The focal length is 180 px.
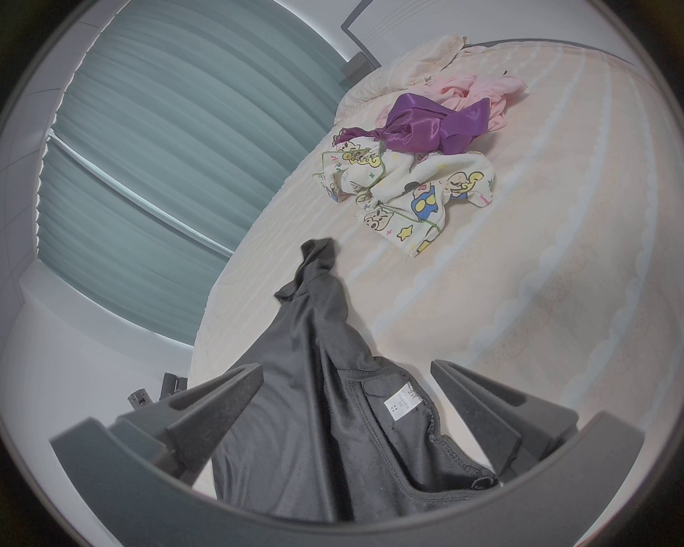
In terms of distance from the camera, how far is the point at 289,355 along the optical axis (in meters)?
0.254

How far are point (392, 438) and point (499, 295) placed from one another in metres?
0.146

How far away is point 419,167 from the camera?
0.590 feet

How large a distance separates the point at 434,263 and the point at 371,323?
8.9 cm

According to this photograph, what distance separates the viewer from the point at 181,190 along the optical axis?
1.046m

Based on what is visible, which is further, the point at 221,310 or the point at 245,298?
the point at 221,310

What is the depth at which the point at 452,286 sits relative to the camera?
0.488 feet

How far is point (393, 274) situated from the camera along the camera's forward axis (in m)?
0.200

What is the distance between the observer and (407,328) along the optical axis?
6.39 inches

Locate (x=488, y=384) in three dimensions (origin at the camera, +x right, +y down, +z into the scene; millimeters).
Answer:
(60, 45, 55)

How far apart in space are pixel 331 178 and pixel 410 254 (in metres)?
0.209

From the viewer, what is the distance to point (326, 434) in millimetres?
150

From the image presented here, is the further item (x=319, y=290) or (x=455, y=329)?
(x=319, y=290)

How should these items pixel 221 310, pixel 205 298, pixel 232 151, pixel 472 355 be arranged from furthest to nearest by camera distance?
1. pixel 205 298
2. pixel 232 151
3. pixel 221 310
4. pixel 472 355

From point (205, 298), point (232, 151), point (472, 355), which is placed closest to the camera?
point (472, 355)

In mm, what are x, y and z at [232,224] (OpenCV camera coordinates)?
(-900, -405, 1360)

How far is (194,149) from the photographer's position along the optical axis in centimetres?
93.1

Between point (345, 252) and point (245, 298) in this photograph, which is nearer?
point (345, 252)

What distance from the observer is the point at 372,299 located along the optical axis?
0.671 feet

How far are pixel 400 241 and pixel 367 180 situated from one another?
103 millimetres

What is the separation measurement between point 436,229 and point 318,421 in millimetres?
231

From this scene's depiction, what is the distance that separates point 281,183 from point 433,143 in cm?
140.4

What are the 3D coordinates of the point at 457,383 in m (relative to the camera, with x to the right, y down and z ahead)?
(0.050, 0.047, 0.064)
